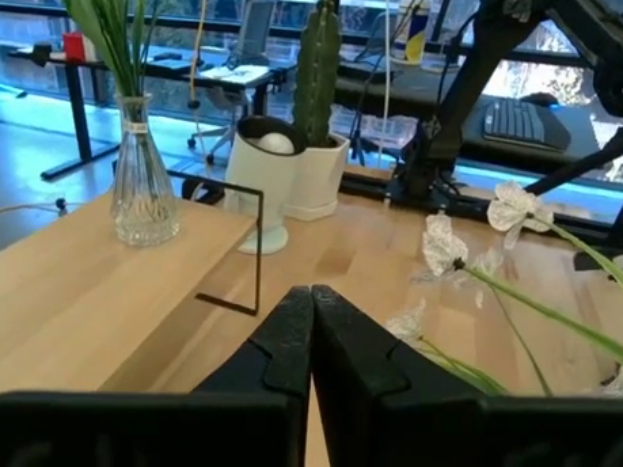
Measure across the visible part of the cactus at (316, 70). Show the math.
True size ~ 6.6 cm
Endpoints: (298, 70), (336, 72)
Apparent size = sqrt((336 - 298)**2 + (72 - 70)**2) = 38 px
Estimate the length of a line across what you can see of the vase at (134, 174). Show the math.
True size ~ 12.6 cm
Endpoints: (121, 120), (153, 245)
Apparent size = sqrt((153 - 121)**2 + (245 - 120)**2) = 129 px
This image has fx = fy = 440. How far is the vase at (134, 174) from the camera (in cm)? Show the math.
Distance from the camera = focal length * true size / apparent size = 440 * 12.6 / 129 = 43.0 cm
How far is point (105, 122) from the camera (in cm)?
391.9
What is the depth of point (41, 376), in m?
0.30
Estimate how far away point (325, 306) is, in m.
0.09
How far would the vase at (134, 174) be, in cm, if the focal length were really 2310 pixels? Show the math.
Distance from the camera = focal length * true size / apparent size = 2310 * 12.6 / 129 = 225.6 cm
